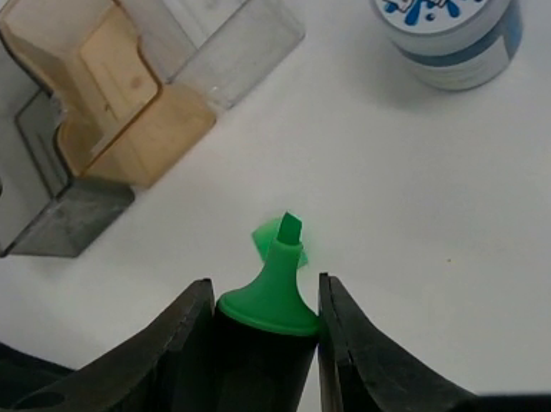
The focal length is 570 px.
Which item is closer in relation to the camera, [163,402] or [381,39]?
[163,402]

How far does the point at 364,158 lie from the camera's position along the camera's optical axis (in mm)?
329

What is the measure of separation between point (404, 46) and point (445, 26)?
0.026 metres

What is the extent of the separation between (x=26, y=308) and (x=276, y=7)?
29.6 centimetres

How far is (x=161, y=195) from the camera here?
1.295 ft

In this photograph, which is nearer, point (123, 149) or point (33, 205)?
point (123, 149)

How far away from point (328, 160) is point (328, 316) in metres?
0.234

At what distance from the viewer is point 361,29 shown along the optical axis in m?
0.344

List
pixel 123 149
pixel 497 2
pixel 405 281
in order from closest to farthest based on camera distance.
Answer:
pixel 497 2 < pixel 405 281 < pixel 123 149

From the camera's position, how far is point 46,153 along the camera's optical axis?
457 millimetres

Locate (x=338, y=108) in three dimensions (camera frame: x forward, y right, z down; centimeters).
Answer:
(34.3, 3.8, -5.9)

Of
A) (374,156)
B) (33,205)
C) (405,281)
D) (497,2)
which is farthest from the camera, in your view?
(33,205)

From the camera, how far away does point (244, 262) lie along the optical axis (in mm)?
355

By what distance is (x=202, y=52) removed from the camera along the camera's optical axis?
12.39 inches

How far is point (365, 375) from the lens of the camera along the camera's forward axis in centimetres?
8.1

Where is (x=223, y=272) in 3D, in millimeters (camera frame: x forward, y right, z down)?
(361, -33, 42)

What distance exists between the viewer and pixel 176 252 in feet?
1.249

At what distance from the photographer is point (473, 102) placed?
0.305 metres

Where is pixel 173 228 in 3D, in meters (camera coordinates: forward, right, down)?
(0.385, -0.069, 0.015)

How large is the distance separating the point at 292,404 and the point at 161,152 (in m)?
0.254

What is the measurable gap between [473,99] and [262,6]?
0.126 metres

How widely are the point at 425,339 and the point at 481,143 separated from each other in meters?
0.108

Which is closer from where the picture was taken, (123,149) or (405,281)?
(405,281)
